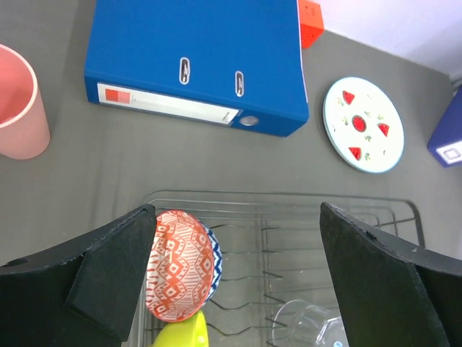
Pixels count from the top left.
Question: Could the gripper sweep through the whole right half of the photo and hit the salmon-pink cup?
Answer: no

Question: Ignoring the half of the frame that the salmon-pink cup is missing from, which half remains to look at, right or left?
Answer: left

